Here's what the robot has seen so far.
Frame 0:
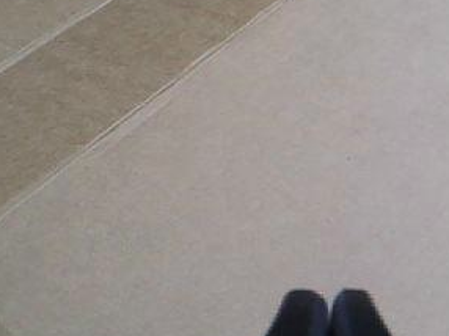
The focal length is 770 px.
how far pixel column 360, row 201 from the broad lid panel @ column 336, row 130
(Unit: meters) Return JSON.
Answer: {"result_m": 0.040}
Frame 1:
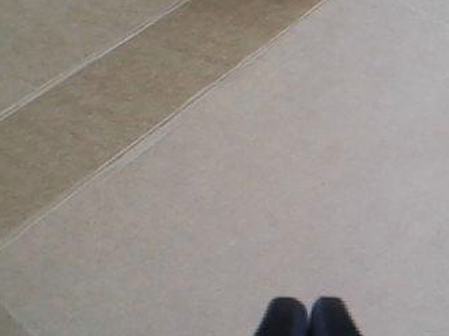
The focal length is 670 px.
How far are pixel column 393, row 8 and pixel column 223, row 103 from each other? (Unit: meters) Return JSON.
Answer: {"result_m": 0.135}
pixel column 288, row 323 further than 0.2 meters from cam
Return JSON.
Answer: {"result": false}
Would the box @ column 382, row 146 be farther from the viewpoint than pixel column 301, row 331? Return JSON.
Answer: {"result": true}
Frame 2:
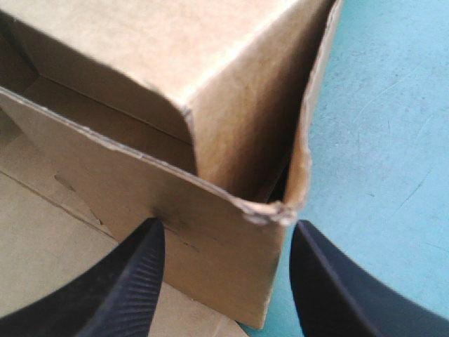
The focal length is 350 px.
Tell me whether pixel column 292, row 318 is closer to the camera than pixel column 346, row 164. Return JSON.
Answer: {"result": true}
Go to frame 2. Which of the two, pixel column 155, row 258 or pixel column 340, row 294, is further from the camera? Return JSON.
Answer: {"result": "pixel column 155, row 258"}
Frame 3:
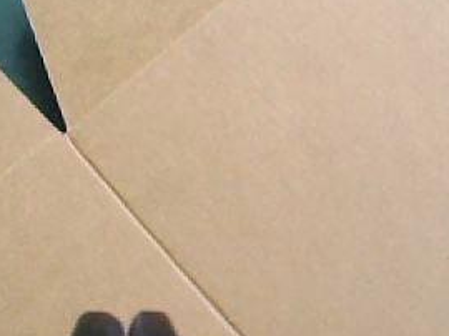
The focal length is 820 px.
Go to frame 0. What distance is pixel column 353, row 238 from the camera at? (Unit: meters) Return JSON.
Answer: {"result_m": 0.303}
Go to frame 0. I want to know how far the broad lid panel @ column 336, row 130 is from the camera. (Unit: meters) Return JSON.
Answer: {"result_m": 0.340}
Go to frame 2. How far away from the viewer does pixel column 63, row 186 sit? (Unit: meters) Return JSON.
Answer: {"result_m": 0.291}
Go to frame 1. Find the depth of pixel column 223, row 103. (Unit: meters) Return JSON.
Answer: {"result_m": 0.375}
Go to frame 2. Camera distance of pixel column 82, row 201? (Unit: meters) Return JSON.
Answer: {"result_m": 0.283}
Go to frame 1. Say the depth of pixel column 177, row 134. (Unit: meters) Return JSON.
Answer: {"result_m": 0.363}
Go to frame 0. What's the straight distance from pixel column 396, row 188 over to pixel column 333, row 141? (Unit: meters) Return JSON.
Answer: {"result_m": 0.037}
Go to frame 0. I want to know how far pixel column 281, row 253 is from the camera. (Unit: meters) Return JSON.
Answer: {"result_m": 0.302}
